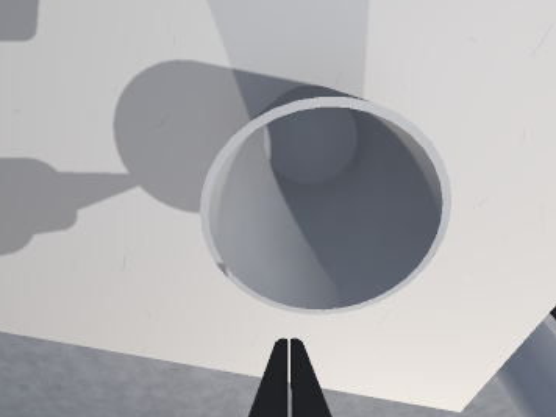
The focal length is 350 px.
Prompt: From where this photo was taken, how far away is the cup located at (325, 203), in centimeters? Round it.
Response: 21 cm

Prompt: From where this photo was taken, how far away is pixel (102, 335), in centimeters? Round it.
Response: 31 cm

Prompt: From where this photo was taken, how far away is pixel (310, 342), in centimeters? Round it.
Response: 30 cm

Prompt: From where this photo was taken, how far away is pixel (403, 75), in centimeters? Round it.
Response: 20 cm

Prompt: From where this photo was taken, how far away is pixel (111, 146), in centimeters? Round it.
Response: 22 cm

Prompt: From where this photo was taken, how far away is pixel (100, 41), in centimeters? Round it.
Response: 20 cm

